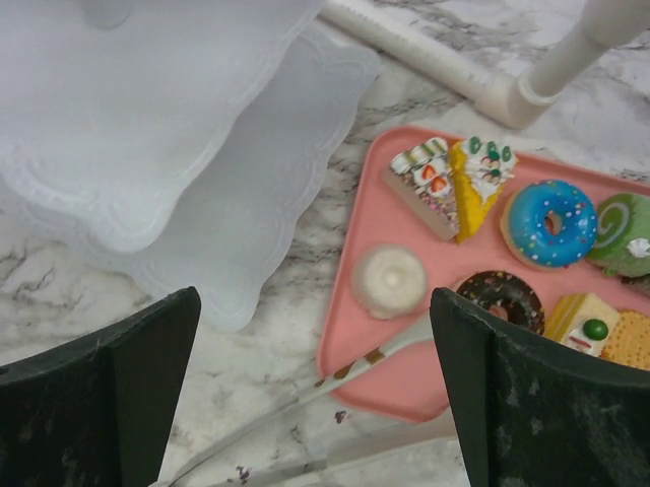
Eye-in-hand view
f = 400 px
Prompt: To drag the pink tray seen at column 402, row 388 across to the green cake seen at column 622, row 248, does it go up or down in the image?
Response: Up

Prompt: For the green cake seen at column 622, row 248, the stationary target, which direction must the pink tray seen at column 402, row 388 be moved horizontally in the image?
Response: Right

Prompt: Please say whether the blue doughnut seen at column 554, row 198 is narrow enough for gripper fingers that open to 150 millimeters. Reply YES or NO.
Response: YES

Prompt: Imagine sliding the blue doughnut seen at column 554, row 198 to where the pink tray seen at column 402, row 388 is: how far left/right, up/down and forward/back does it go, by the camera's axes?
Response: 110 millimeters to the left, 139 millimeters down and 4 millimeters forward

